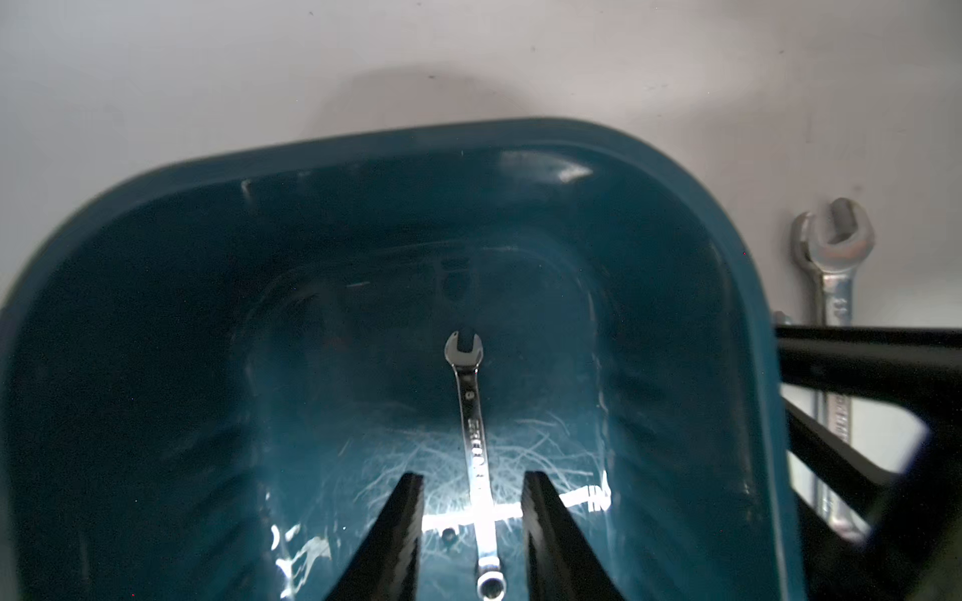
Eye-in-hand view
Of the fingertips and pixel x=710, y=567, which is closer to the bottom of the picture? pixel x=710, y=567
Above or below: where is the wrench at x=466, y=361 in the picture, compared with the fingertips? above
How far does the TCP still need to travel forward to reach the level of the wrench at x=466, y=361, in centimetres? 4.2 centimetres
